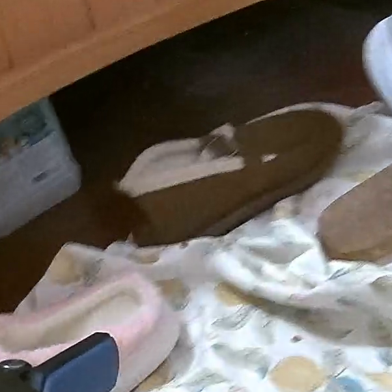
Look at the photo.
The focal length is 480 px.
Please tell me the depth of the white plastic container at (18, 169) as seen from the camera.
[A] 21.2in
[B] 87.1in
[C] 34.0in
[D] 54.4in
[A] 21.2in
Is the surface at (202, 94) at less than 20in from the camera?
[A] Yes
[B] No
[B] No
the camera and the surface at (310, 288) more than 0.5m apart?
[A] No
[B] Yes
[A] No
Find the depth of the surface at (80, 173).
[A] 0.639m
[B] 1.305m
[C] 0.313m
[A] 0.639m
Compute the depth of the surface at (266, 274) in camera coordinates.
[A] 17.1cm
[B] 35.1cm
[B] 35.1cm
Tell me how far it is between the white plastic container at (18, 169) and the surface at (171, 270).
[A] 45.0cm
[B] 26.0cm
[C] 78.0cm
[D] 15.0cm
[B] 26.0cm
